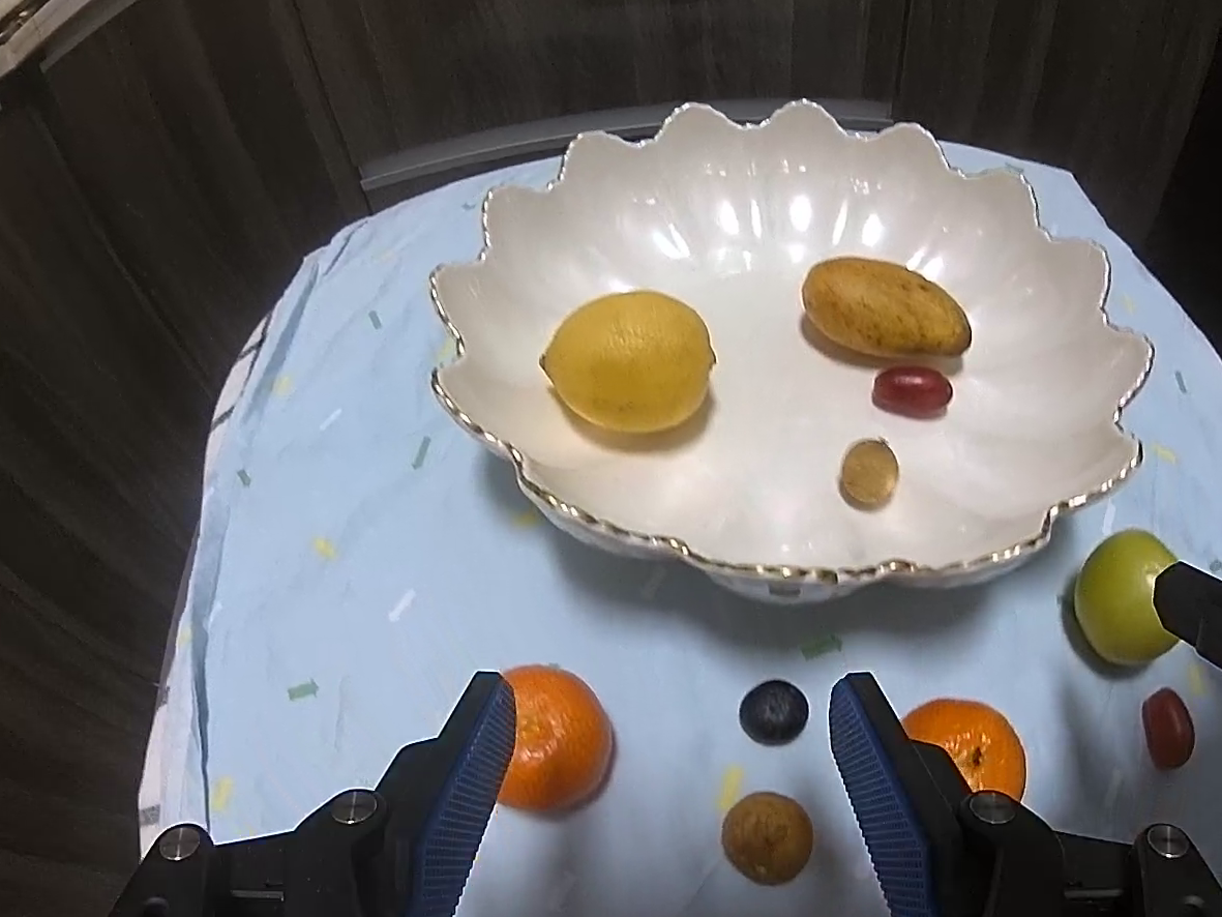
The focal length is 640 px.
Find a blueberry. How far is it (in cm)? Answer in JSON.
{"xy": [774, 712], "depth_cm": 19.0}
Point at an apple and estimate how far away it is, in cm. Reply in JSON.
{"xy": [1120, 623], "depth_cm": 17.4}
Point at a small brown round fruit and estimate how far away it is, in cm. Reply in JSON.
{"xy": [769, 829], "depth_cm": 16.1}
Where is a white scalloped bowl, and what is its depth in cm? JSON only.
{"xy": [717, 212], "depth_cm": 30.4}
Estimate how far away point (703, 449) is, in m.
0.249
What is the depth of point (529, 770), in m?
0.165
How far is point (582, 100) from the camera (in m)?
0.532
